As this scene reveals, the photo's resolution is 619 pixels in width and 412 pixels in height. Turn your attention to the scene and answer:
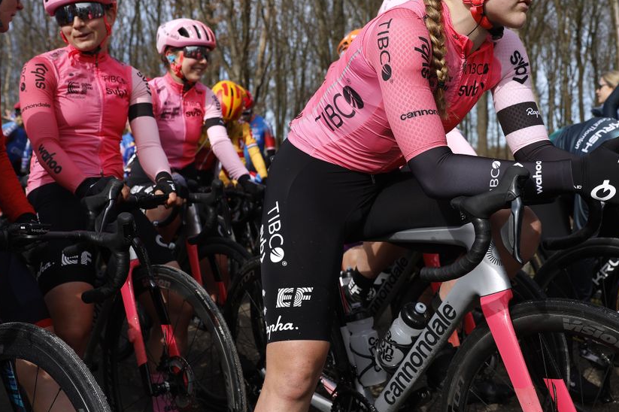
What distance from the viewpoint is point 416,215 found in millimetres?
2251

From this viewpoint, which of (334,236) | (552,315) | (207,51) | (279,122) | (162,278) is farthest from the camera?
(279,122)

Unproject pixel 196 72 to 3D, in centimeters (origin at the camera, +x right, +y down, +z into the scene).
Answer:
(-86, -103, 518)

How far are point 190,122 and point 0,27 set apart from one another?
2588 millimetres

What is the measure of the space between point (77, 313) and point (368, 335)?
54.1 inches

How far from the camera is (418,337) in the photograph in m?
2.43

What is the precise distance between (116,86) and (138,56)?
69.4 ft

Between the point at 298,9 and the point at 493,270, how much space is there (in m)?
22.4

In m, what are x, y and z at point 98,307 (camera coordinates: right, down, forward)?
(-1.13, 0.54, 3.77)

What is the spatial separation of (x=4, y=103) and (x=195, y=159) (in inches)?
950

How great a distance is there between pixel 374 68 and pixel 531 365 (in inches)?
41.4

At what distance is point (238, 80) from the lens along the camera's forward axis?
9477 millimetres

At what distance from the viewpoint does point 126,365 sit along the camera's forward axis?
4847mm

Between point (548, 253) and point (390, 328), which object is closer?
point (390, 328)

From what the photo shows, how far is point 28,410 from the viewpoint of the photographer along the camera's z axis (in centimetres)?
227

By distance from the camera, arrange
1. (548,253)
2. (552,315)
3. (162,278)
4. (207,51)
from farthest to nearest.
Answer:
(207,51) > (548,253) > (162,278) > (552,315)

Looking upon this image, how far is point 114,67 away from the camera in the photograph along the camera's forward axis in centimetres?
380

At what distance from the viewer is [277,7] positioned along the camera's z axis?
68.3 feet

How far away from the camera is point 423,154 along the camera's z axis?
74.5 inches

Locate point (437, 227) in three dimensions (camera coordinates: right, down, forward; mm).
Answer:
(428, 72, 2208)

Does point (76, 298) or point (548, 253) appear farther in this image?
point (548, 253)

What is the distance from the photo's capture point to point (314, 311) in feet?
7.30
